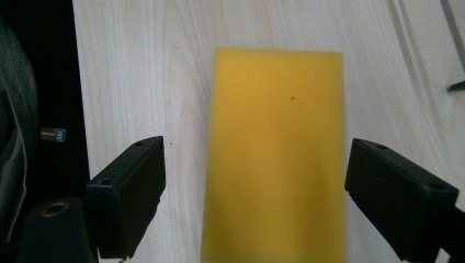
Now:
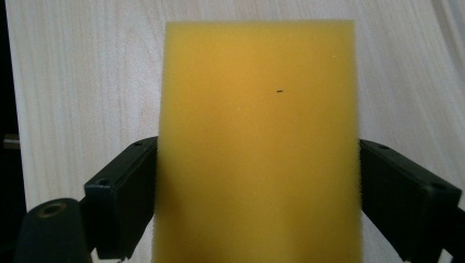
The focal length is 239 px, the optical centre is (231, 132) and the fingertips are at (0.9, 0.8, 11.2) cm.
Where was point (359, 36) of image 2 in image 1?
[346, 61]
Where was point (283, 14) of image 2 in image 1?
[291, 41]
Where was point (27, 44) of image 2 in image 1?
[92, 54]
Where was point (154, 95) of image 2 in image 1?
[192, 100]
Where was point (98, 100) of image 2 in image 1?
[148, 102]
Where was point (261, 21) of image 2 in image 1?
[281, 50]
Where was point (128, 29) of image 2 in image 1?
[173, 46]
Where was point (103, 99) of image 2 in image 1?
[152, 101]
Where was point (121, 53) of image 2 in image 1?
[166, 65]
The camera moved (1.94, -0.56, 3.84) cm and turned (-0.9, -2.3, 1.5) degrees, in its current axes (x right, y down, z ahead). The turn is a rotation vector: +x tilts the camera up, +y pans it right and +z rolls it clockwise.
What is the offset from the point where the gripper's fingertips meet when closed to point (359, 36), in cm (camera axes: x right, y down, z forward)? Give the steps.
In image 1: (346, 61)
Lens distortion: small
With the camera's turn undone = (346, 61) rotated by (0.9, 2.3, -1.5) degrees = (357, 52)
Disparity in y = 52 - 36 = 16 px
Pixels from centre = 52 - 132 = -80 px
Depth = (focal length × move down - pixels from centre × move ahead) / disparity = (239 × (-0.56) - (-80) × 3.84) / 16 = (-133.84 - (-307.2)) / 16 = 173.36 / 16 = 10.8 cm
Right of the camera = (x - centre x) × depth / focal length = (359 - 231) × 10.8 / 239 = 5.8 cm
Down from the camera = (y - centre y) × depth / focal length = (36 - 132) × 10.8 / 239 = -4.3 cm
From the fingertips = (right, down, depth) - fingertips = (5.8, -4.3, 10.8) - (0.9, 0.8, 11.2) = (4.9, -5.1, -0.4) cm
Would the fingertips close on that exact spot? no
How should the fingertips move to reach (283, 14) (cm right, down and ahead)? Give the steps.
In image 1: (291, 41)
Lens distortion: small
With the camera's turn undone = (291, 41) rotated by (0.9, 2.3, -1.5) degrees = (299, 34)
Disparity in y = 34 - 14 = 20 px
Pixels from centre = 34 - 132 = -98 px
Depth = (focal length × move down - pixels from centre × move ahead) / disparity = (239 × (-0.56) - (-98) × 3.84) / 20 = (-133.84 - (-376.32)) / 20 = 242.48 / 20 = 12.1 cm
Right of the camera = (x - centre x) × depth / focal length = (283 - 231) × 12.1 / 239 = 2.6 cm
Down from the camera = (y - centre y) × depth / focal length = (14 - 132) × 12.1 / 239 = -6.0 cm
From the fingertips = (right, down, depth) - fingertips = (2.6, -6.0, 12.1) - (0.9, 0.8, 11.2) = (1.7, -6.8, 0.9) cm
Would the fingertips close on that exact spot? no
